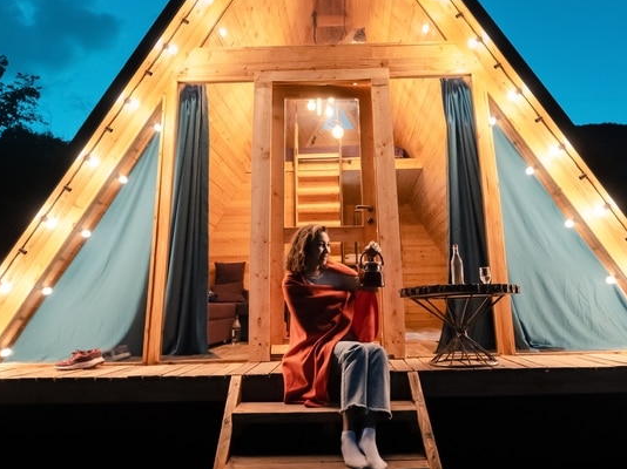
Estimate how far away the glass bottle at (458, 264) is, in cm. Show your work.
Opposite edges: (456, 243), (457, 284)
Actual size ≈ 32.9 cm
Size in the image = √((457 − 456)² + (284 − 243)²) = 41 px
Focal length ≈ 540 px
Depth = focal length × actual size ÷ size in the image = 540 × 32.9 ÷ 41 = 433.3 cm
